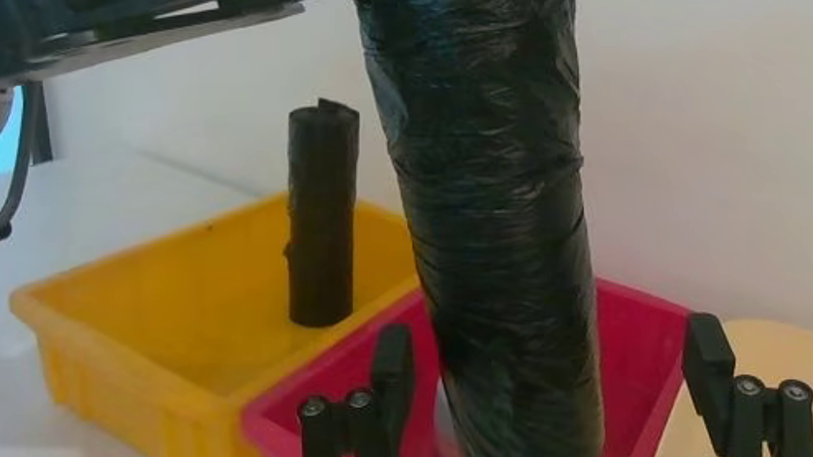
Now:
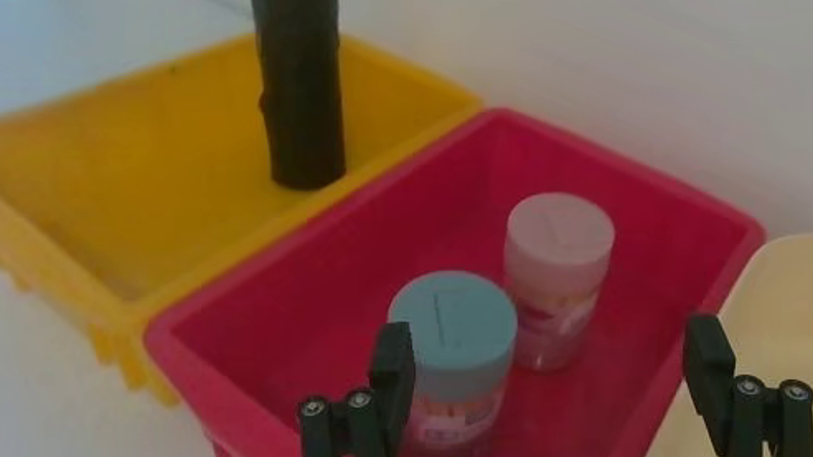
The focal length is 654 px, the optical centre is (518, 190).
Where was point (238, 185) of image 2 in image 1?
[260, 326]
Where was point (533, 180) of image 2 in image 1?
hidden
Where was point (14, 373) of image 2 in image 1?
out of view
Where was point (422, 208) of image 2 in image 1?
[431, 328]
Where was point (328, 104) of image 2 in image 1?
[345, 250]
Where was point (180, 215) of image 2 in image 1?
[213, 352]
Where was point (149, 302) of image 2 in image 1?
[237, 396]
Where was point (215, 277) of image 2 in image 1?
[286, 376]
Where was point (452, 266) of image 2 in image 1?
hidden
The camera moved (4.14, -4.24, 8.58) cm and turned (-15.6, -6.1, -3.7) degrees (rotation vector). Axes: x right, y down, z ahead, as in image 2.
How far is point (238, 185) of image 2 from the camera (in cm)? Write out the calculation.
Match in image 1: (260, 326)
Lens distortion: small
Without the rotation = (260, 326) rotated by (15.6, 6.1, 3.7) degrees = (339, 130)
Disparity in x = 339 - 238 = 101 px
Pixels from centre = 339 - 518 = -179 px
Depth = (focal length * move right - pixels from centre * move ahead) / disparity = (654 * 4.14 - (-179) * 8.58) / 101 = (2707.56 - (-1535.82)) / 101 = 4243.38 / 101 = 42.0 cm
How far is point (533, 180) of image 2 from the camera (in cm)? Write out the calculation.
Match in image 1: hidden, so can't triangulate
Depth by eye ≈ 40.8 cm
